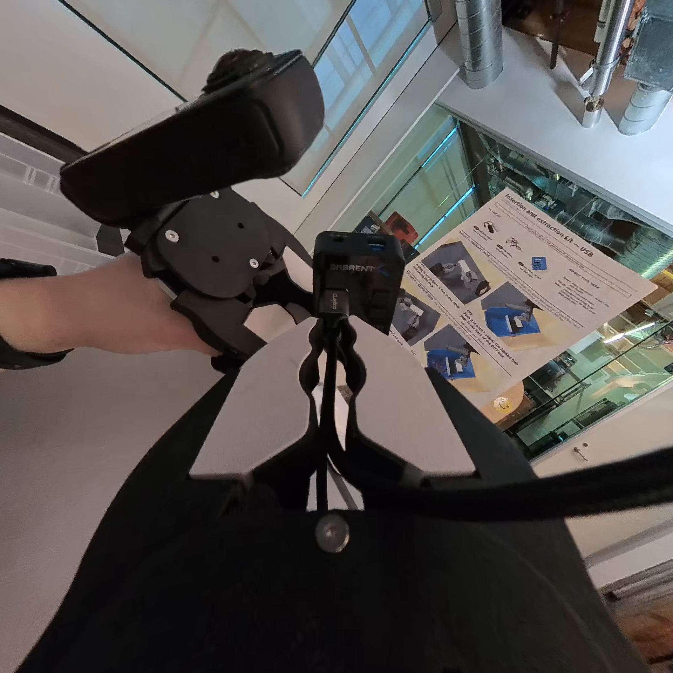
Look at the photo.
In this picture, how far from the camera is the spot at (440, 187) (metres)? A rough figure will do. Roughly 4.7 metres from the viewpoint.
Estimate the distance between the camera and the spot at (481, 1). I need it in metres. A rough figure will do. Depth: 2.1 metres.
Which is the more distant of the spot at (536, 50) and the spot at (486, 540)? The spot at (536, 50) is further away.
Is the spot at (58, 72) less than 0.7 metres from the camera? no
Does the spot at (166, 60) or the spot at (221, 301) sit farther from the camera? My answer is the spot at (166, 60).
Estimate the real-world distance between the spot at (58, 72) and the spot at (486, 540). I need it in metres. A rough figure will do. About 3.0 metres apart.
